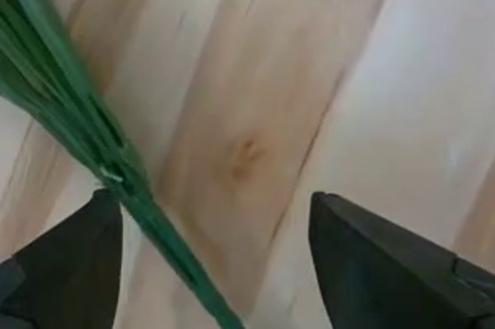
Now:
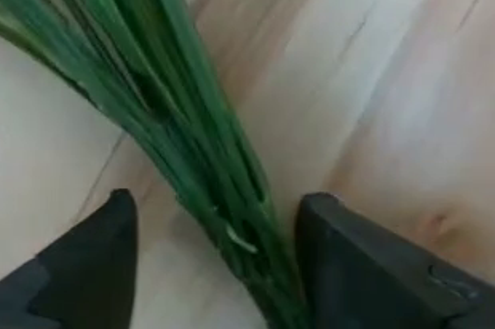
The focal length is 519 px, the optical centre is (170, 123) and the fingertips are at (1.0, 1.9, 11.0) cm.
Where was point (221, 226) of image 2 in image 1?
[97, 167]
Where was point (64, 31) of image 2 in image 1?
out of view
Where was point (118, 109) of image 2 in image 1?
[20, 99]
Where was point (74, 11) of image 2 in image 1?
out of view
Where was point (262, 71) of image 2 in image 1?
[121, 56]
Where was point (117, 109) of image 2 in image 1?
[19, 100]
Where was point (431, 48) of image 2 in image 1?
[231, 29]
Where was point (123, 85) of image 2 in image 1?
[22, 83]
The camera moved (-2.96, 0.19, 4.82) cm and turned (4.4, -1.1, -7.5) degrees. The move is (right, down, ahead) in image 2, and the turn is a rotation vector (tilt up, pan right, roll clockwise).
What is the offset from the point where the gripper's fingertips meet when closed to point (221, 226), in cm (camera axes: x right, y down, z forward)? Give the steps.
Match in image 1: (97, 167)
Lens distortion: small
With the camera's turn undone = (97, 167) rotated by (-4.4, 1.1, 7.5) degrees = (99, 198)
Disparity in x = 99 − 221 = -122 px
Pixels from centre = 99 − 170 = -71 px
Depth = (focal length × move right − pixels from centre × move ahead) / disparity = (519 × (-2.96) − (-71) × 4.82) / (-122) = (-1536.24 − (-342.22)) / (-122) = -1194.02 / (-122) = 9.8 cm
Right of the camera = (x − centre x) × depth / focal length = (221 − 170) × 9.8 / 519 = 1.0 cm
Down from the camera = (y − centre y) × depth / focal length = (226 − 123) × 9.8 / 519 = 1.9 cm
From the fingertips = (right, down, depth) − fingertips = (1.0, 1.9, 9.8) − (1.0, 1.9, 11.0) = (0.0, 0.0, -1.2) cm
Between the fingers? yes
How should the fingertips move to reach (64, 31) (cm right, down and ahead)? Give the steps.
Match in image 1: out of view, so can't triangulate
Depth by eye ≈ 10.2 cm
Right of the camera = (x − centre x) × depth / focal length = (64 − 170) × 10.2 / 519 = -2.1 cm
Down from the camera = (y − centre y) × depth / focal length = (31 − 123) × 10.2 / 519 = -1.8 cm
From the fingertips = (right, down, depth) − fingertips = (-2.1, -1.8, 10.2) − (1.0, 1.9, 11.0) = (-3.1, -3.7, -0.8) cm
Between the fingers? no
